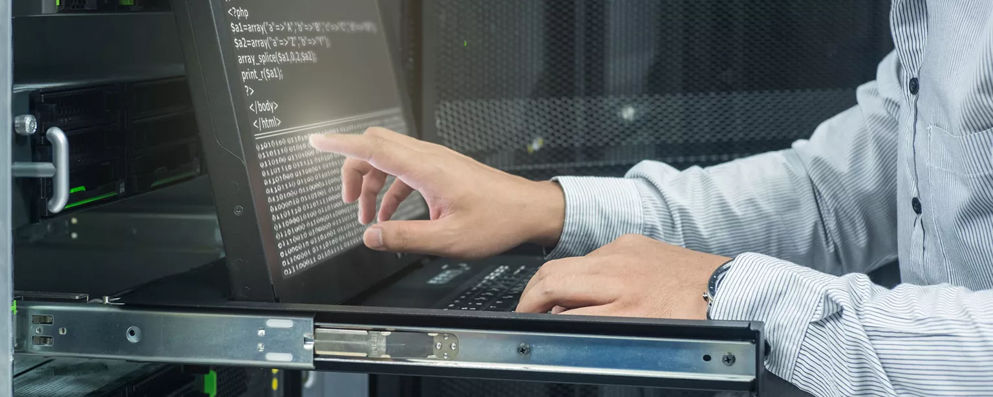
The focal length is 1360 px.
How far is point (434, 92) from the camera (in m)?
1.584
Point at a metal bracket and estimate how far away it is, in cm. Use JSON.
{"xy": [537, 352], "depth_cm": 100.9}
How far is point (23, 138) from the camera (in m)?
1.024
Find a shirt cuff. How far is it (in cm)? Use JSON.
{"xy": [772, 302], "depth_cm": 105.3}
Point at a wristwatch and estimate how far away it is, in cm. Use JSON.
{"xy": [715, 284], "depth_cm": 107.5}
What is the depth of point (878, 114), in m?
1.418
